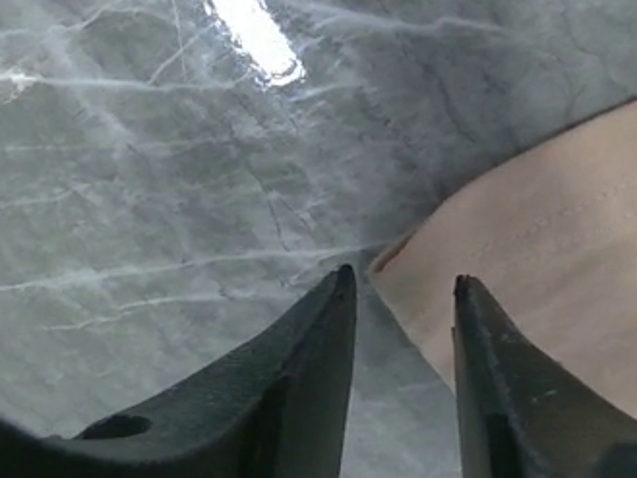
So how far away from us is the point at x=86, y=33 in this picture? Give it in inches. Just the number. 5.9
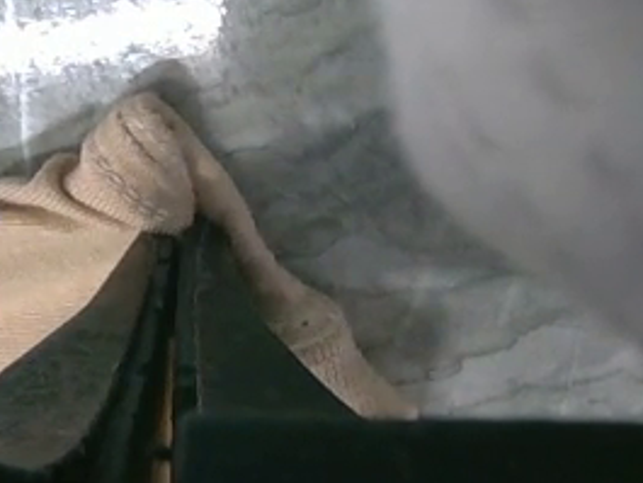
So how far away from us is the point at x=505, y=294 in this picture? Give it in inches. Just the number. 5.9
